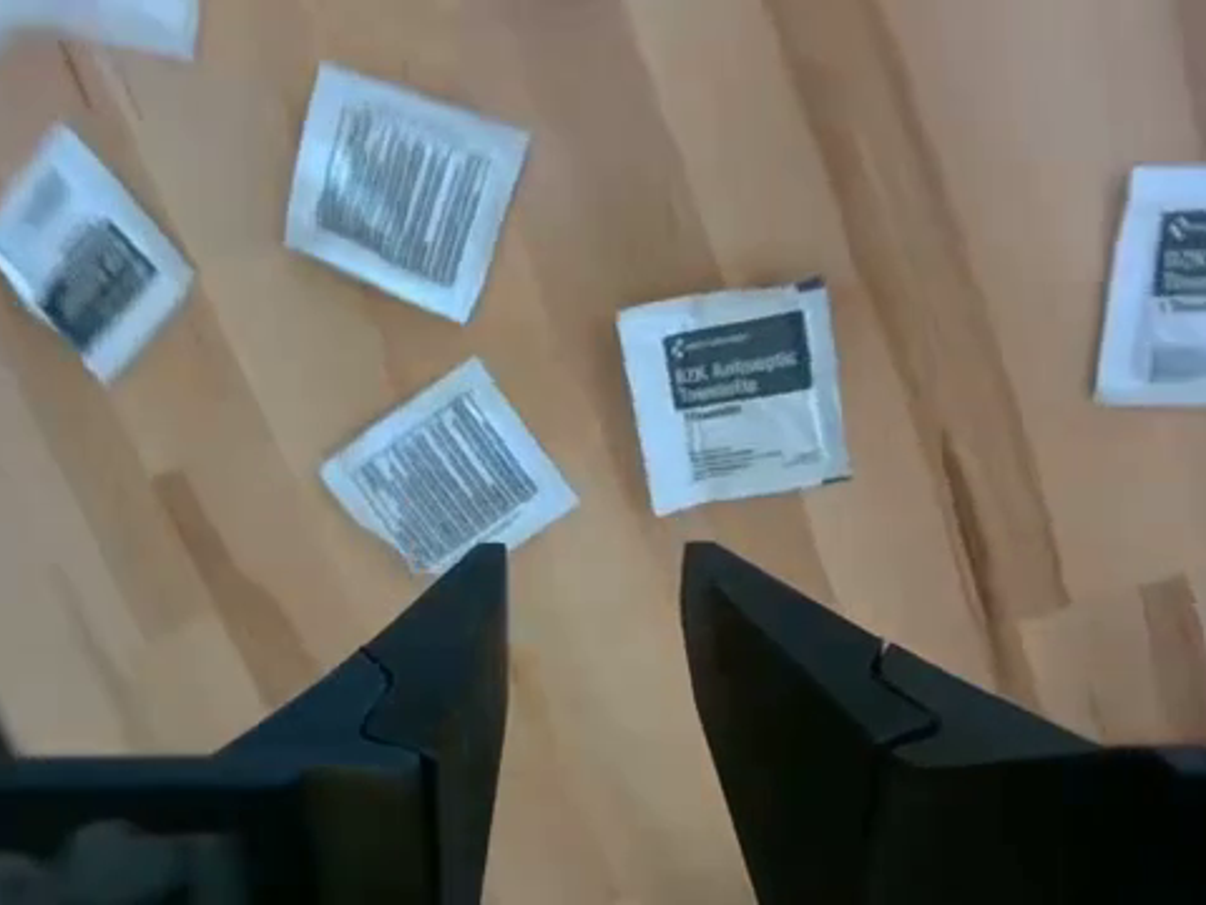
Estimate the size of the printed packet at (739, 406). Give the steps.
Real span ≈ 5.5 cm
Edge pixels: (718, 292), (756, 495)
Apparent span = √((756 − 718)² + (495 − 292)²) = 207 px
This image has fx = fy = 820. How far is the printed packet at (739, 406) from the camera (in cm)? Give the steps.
Depth = focal length × real span / apparent span = 820 × 5.5 / 207 = 21.8 cm
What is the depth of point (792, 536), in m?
0.224
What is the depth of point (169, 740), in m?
0.271
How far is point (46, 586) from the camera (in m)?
0.263
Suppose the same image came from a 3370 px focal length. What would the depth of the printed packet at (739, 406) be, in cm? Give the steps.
Depth = focal length × real span / apparent span = 3370 × 5.5 / 207 = 89.5 cm
